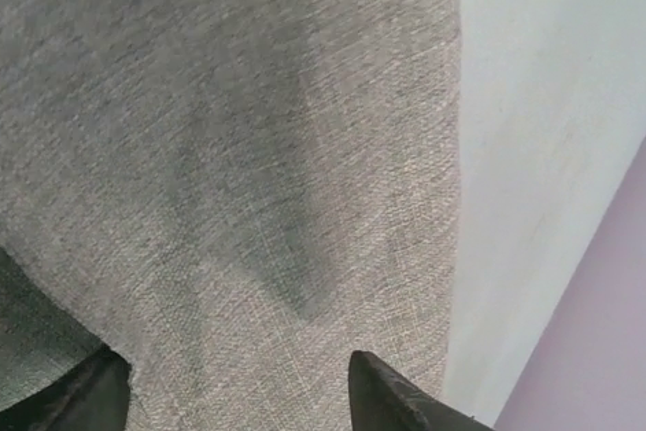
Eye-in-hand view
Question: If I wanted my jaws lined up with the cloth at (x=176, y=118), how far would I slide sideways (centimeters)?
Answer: left 1.3 centimeters

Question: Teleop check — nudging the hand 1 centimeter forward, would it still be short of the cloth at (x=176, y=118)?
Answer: yes

